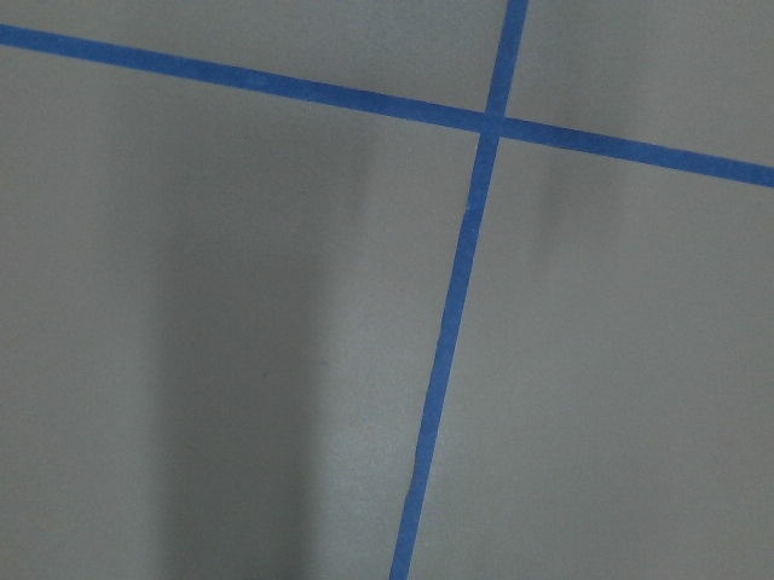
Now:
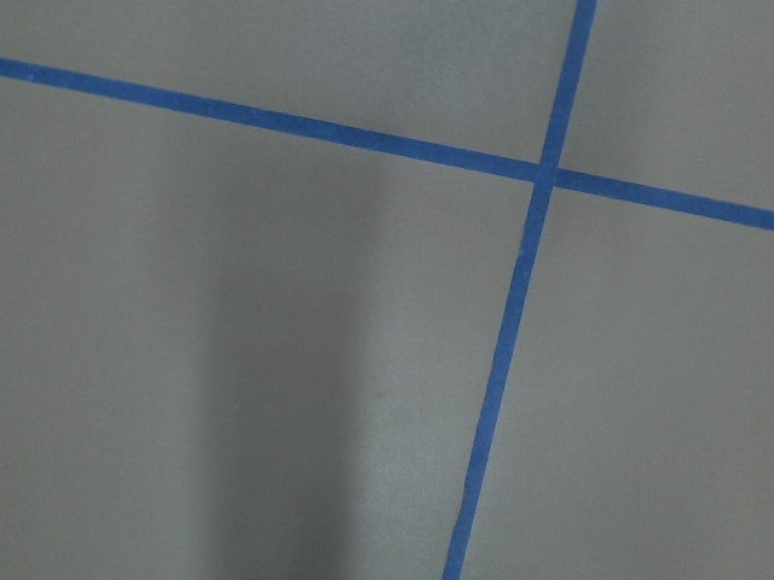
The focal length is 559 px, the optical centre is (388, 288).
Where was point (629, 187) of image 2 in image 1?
[580, 137]
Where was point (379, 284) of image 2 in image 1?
[319, 245]
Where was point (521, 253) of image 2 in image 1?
[468, 209]
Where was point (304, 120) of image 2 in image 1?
[232, 69]
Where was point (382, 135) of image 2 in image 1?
[317, 85]
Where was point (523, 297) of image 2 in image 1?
[471, 256]
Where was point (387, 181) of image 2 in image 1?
[324, 135]
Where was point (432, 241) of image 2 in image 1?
[374, 198]
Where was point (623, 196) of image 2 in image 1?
[574, 146]
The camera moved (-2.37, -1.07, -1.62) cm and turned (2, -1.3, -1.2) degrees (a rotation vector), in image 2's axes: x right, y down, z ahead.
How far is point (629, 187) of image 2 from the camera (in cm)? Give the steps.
In image 1: (580, 137)
Lens distortion: small
Corrected for the turn = (580, 137) rotated by (-2, 1.3, 1.2) degrees = (595, 161)
Parallax in x = 595 - 629 = -34 px
Pixels from centre = 595 - 388 = 207 px
Depth = (focal length × move right - pixels from centre × move ahead) / parallax = (559 × (-2.37) - 207 × (-1.62)) / (-34) = (-1324.83 - (-335.34)) / (-34) = -989.49 / (-34) = 29.1 cm
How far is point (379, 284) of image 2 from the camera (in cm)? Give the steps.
In image 1: (319, 245)
Lens distortion: small
Corrected for the turn = (319, 245) rotated by (-2, 1.3, 1.2) degrees = (333, 263)
Parallax in x = 333 - 379 = -46 px
Pixels from centre = 333 - 388 = -55 px
Depth = (focal length × move right - pixels from centre × move ahead) / parallax = (559 × (-2.37) - (-55) × (-1.62)) / (-46) = (-1324.83 - 89.1) / (-46) = -1413.93 / (-46) = 30.7 cm
